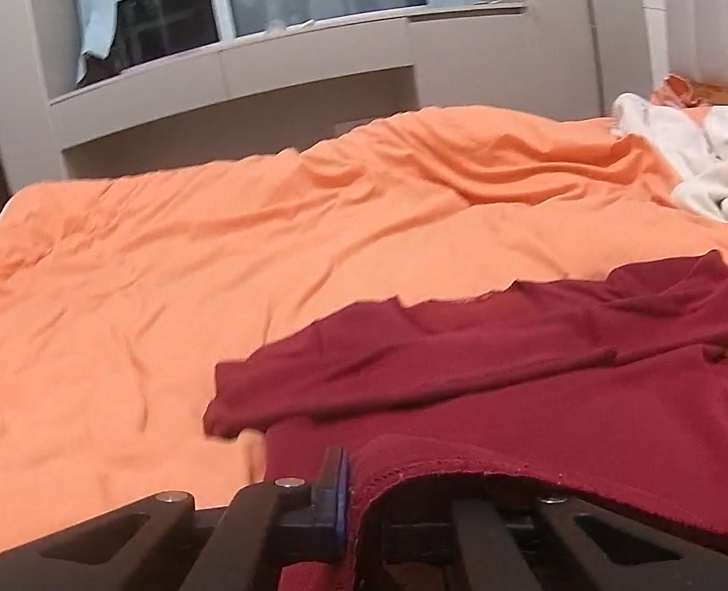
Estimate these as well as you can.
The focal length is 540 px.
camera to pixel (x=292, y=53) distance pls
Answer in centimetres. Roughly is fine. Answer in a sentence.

The distance between the lens and pixel (x=292, y=53) is 180 centimetres.

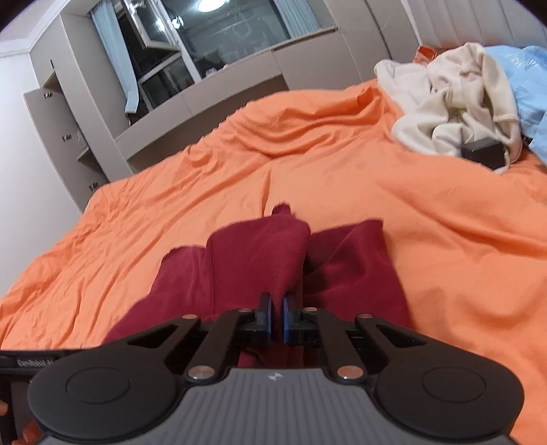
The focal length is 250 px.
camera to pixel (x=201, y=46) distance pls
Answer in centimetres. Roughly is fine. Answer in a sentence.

The distance between the lens and pixel (x=201, y=46) is 218 centimetres.

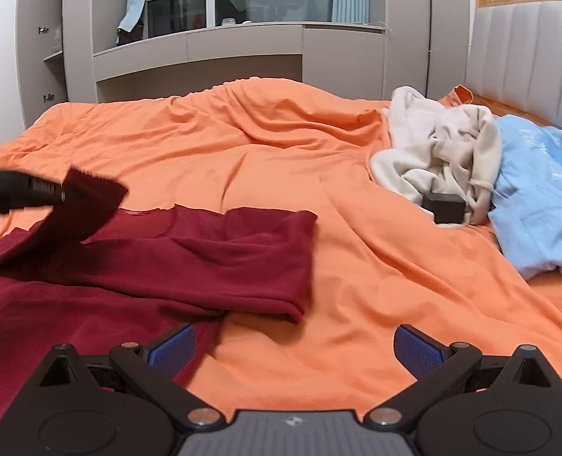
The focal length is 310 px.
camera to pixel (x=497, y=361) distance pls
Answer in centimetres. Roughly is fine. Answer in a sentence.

The distance between the lens and pixel (x=497, y=361) is 7 centimetres.

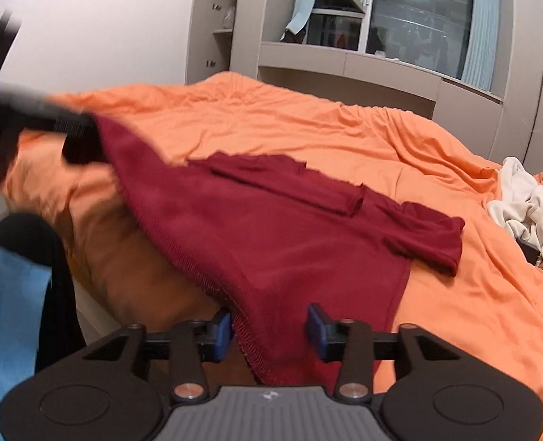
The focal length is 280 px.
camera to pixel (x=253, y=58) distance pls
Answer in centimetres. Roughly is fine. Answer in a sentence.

The distance between the lens and pixel (x=253, y=58) is 202 centimetres.

